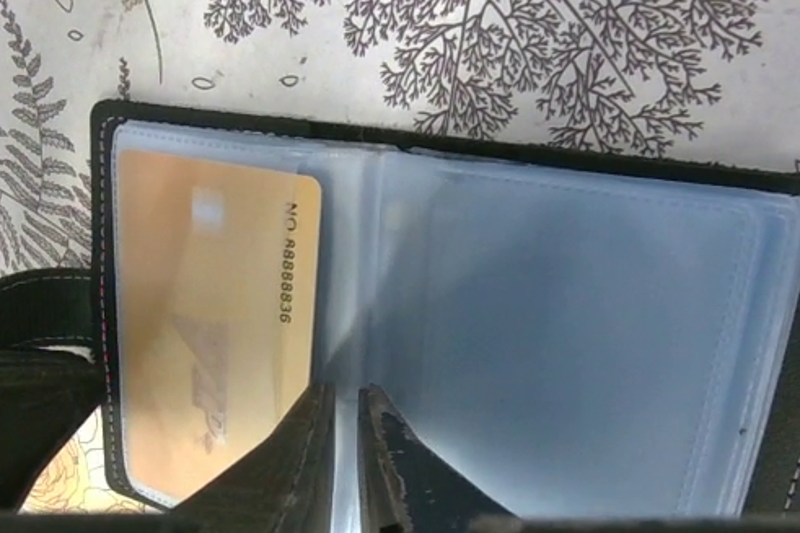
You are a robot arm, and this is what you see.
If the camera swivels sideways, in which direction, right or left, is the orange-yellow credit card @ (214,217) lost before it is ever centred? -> Right.
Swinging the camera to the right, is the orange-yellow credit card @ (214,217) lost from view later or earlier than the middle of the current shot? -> Earlier.
